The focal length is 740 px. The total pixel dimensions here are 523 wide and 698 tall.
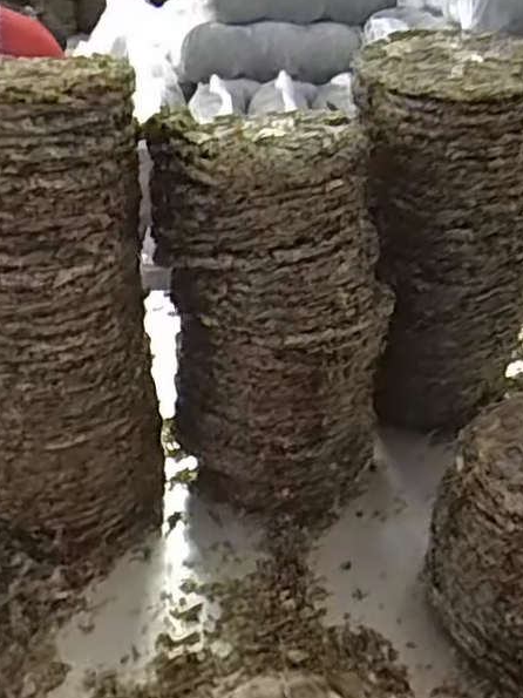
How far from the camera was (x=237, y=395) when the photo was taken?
711 millimetres

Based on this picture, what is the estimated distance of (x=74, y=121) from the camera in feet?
1.872

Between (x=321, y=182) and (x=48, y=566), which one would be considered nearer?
(x=321, y=182)

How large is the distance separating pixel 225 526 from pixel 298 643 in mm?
173

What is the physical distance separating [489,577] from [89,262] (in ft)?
1.323

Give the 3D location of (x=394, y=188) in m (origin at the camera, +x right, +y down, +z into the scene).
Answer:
(0.135, -0.163, 0.739)

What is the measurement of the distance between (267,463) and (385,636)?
19.7cm

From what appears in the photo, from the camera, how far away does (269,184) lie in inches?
24.24

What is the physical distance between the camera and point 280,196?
24.40 inches

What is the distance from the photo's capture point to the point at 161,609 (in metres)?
0.687

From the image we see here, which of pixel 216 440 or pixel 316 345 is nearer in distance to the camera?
pixel 316 345

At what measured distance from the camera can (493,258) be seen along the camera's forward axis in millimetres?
756

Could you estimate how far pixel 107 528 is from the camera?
0.739 metres

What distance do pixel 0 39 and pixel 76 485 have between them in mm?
751

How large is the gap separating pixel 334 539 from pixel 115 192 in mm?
408

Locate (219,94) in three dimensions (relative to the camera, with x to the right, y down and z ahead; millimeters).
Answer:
(-142, -886, 2591)

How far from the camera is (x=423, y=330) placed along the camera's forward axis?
81.5cm

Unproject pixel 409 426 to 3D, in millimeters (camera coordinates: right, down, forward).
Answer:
(188, 98, 922)

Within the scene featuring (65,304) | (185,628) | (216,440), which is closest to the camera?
(65,304)

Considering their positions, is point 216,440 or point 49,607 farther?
point 216,440

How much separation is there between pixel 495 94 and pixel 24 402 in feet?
1.636

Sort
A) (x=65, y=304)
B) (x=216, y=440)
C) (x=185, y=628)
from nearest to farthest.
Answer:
(x=65, y=304) → (x=185, y=628) → (x=216, y=440)

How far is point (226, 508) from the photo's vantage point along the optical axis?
802 millimetres
